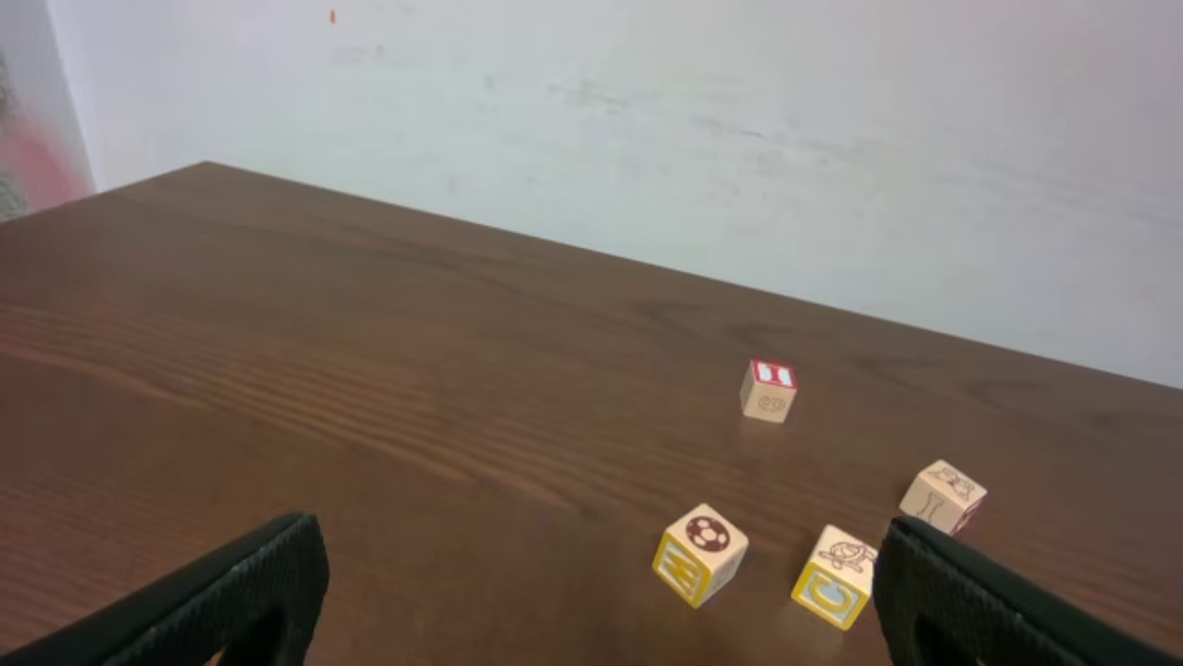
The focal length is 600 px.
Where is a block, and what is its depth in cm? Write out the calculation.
Position in the image: (705, 544)
Opposite edges: (669, 585), (728, 521)
Apparent size = √((728 - 669)² + (585 - 521)²) = 87 px
Physical size ≈ 4.2 cm
Distance from the camera = focal length · physical size / apparent size = 600 · 4.2 / 87 = 29.0 cm
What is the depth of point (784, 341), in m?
0.530
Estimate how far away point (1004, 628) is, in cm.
6.6
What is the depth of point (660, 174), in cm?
59.8
